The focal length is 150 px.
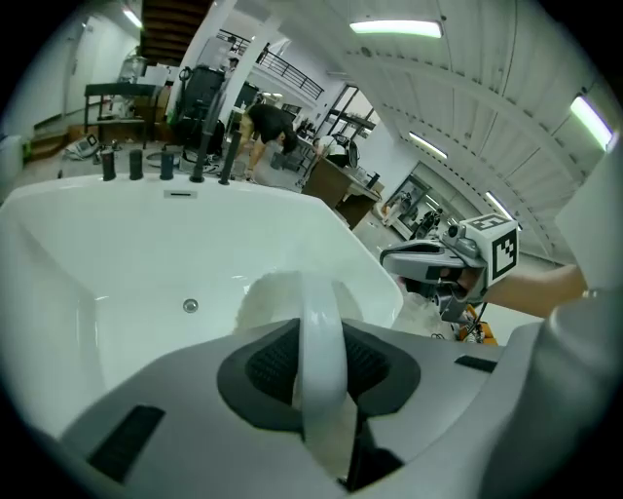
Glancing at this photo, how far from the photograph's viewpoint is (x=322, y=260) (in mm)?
795

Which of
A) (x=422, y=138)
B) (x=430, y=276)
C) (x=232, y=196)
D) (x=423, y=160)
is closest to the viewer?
(x=430, y=276)

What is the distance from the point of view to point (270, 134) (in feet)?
4.462

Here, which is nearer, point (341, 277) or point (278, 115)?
point (341, 277)

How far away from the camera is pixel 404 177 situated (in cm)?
453.4

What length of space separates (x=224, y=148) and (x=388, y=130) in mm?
4847

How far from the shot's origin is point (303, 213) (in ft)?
2.477

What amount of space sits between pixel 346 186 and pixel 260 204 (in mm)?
853

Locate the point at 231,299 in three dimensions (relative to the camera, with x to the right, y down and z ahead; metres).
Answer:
(-0.387, 0.240, 0.628)

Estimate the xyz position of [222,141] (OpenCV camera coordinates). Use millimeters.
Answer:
(-1429, -1701, 1810)

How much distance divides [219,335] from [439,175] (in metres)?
6.532

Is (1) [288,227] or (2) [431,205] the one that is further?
(2) [431,205]

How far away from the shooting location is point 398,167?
14.857 ft

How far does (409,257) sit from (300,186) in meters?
2.815

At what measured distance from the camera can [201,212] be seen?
1.417 ft

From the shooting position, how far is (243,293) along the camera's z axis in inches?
26.81

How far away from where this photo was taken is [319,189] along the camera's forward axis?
135.9cm

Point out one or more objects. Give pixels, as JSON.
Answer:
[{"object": "cloth", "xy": [275, 297]}]
